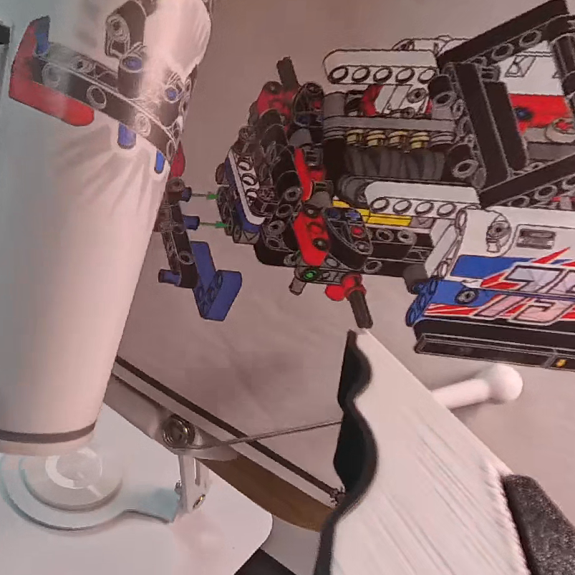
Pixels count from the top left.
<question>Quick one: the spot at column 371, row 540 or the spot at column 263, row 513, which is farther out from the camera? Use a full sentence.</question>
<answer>Between the spot at column 263, row 513 and the spot at column 371, row 540, the greater distance from the camera belongs to the spot at column 263, row 513.</answer>
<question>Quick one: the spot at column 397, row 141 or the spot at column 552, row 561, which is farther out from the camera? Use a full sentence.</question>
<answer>Between the spot at column 552, row 561 and the spot at column 397, row 141, the greater distance from the camera belongs to the spot at column 397, row 141.</answer>
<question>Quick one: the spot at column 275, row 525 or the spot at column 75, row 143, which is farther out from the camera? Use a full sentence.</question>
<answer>Between the spot at column 75, row 143 and the spot at column 275, row 525, the greater distance from the camera belongs to the spot at column 275, row 525.</answer>
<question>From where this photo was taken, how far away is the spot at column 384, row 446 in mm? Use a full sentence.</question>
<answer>The z-distance from the camera to the spot at column 384, row 446 is 97 mm.</answer>
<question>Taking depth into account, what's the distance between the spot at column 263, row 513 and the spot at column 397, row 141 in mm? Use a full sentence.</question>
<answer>The Euclidean distance from the spot at column 263, row 513 to the spot at column 397, row 141 measures 263 mm.</answer>
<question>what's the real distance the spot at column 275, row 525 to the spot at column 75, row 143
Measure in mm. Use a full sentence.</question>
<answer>The spot at column 275, row 525 and the spot at column 75, row 143 sit about 305 mm from each other.</answer>
